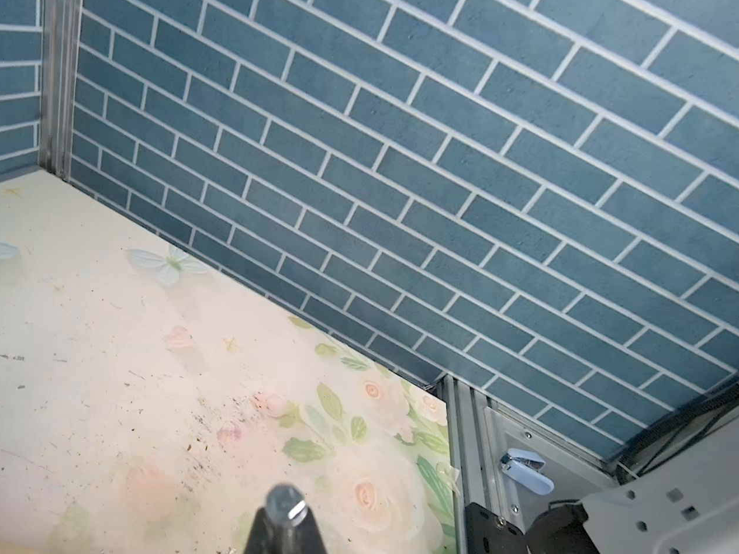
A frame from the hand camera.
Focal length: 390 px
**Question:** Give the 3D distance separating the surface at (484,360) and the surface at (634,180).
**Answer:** 28.7 cm

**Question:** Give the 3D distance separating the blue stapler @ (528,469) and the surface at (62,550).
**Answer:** 53.1 cm

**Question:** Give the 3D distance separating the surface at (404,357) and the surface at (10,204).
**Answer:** 61.3 cm

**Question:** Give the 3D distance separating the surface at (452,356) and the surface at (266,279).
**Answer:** 32.0 cm

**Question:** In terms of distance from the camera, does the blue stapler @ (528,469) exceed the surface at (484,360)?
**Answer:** no

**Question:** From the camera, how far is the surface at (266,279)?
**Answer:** 63.2 cm

